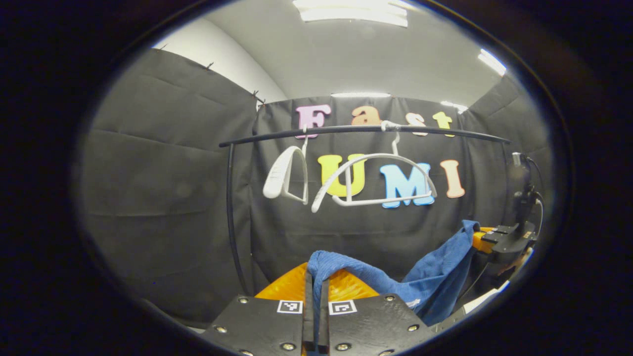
**Question:** ok so pixel (x=306, y=77) and pixel (x=251, y=268), which one is further away from the camera in this shot
Tell me briefly.
**Answer:** Between pixel (x=306, y=77) and pixel (x=251, y=268), the greater distance from the camera belongs to pixel (x=306, y=77).

**Question:** ok so pixel (x=446, y=164) and pixel (x=217, y=122), which one is further away from the camera in this shot
Tell me briefly.
**Answer:** Between pixel (x=446, y=164) and pixel (x=217, y=122), the greater distance from the camera belongs to pixel (x=217, y=122).

**Question:** ok so pixel (x=332, y=106) and pixel (x=356, y=196), which one is further away from the camera in this shot
Tell me briefly.
**Answer:** Between pixel (x=332, y=106) and pixel (x=356, y=196), the greater distance from the camera belongs to pixel (x=332, y=106).

